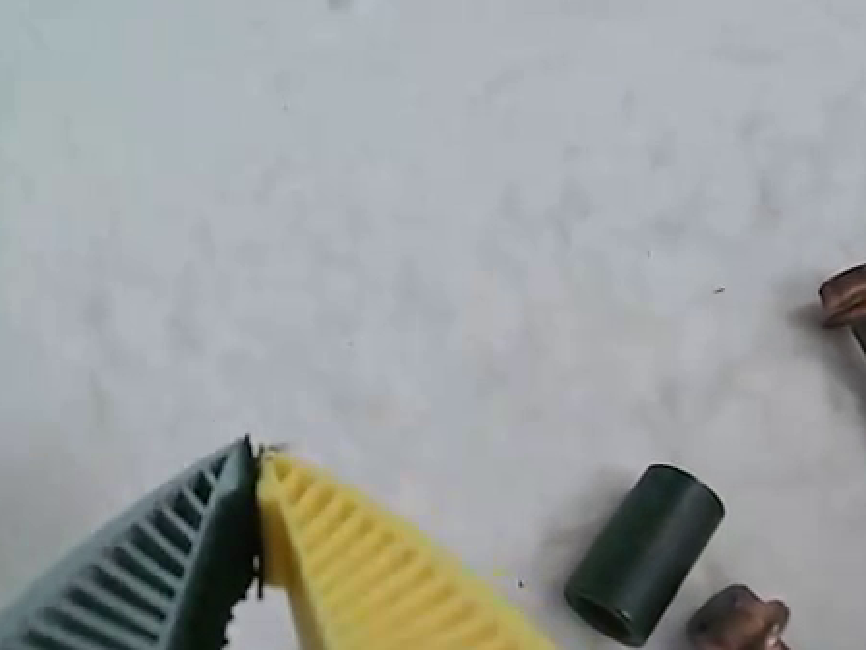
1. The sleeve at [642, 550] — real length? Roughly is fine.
about 38 millimetres
